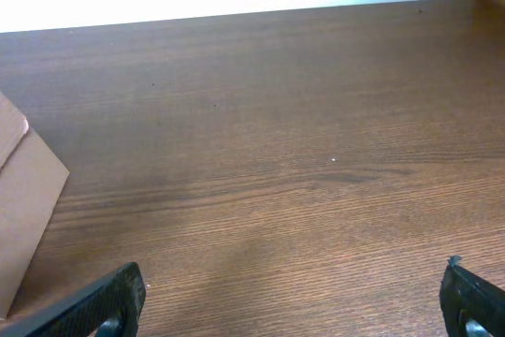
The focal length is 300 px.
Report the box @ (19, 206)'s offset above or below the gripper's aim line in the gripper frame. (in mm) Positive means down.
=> 50
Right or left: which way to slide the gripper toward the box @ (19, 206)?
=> left
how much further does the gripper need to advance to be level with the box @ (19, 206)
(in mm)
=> 121
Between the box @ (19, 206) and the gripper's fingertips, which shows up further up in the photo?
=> the box @ (19, 206)
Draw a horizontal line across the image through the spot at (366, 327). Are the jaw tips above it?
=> yes
